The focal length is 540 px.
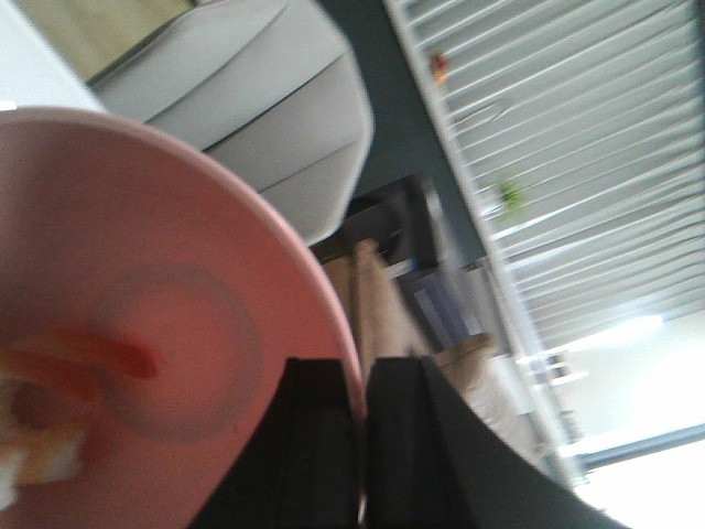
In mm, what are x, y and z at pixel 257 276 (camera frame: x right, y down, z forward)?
(-25, 7, 147)

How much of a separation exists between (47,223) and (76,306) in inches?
1.23

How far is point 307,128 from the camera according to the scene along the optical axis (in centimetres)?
107.1

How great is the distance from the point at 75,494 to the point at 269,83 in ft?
3.070

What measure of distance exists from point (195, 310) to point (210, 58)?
2.770 ft

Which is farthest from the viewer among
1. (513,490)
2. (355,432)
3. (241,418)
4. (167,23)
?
(167,23)

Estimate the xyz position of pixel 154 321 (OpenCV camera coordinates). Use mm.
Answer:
(-60, 21, 167)

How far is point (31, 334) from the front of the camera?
165mm

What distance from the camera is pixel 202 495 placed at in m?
0.156

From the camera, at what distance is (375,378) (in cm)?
10.5

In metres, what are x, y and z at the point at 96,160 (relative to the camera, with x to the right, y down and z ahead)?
(-0.061, -0.022, 0.131)

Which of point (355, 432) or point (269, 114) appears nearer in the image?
point (355, 432)

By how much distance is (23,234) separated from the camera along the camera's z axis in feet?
0.489

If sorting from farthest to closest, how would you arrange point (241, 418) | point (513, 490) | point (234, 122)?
point (234, 122) → point (241, 418) → point (513, 490)

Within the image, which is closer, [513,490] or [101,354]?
[513,490]

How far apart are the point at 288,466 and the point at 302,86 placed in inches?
40.79

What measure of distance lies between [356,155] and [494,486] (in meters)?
1.048

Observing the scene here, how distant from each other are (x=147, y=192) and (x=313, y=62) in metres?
0.958

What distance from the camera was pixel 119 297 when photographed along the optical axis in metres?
0.167

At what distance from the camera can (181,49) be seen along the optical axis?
858mm

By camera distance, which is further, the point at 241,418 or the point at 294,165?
the point at 294,165

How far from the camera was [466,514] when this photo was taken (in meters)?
0.067

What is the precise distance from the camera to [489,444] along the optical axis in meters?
0.081
